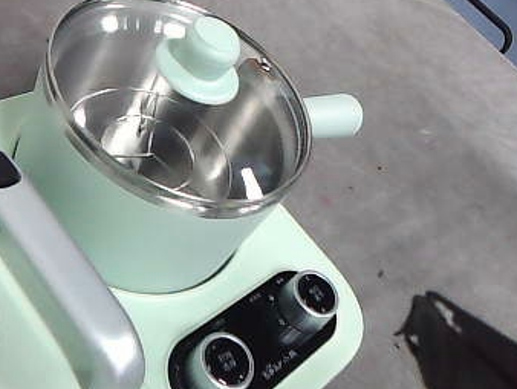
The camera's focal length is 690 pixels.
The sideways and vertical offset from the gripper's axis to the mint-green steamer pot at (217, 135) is 0.7 cm right and 6.5 cm down.
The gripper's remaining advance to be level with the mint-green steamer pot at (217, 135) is 28.5 cm.
